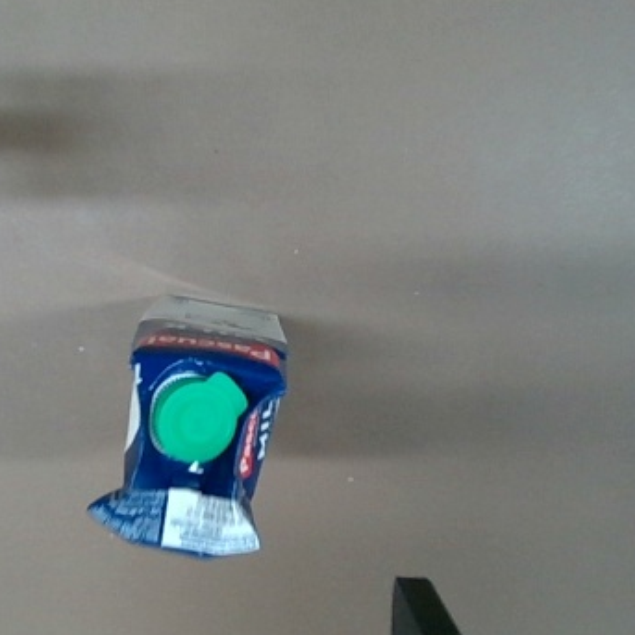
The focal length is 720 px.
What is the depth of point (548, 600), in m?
0.490
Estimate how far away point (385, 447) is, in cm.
47.0
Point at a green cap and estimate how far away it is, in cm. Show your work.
Pixel: (193, 419)
Endpoints: (152, 417), (237, 417)
Apparent size = 237 - 152 = 85 px
Actual size ≈ 3.1 cm
Depth = focal length · actual size / apparent size = 720 · 3.1 / 85 = 26.3 cm
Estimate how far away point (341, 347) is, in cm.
45.9
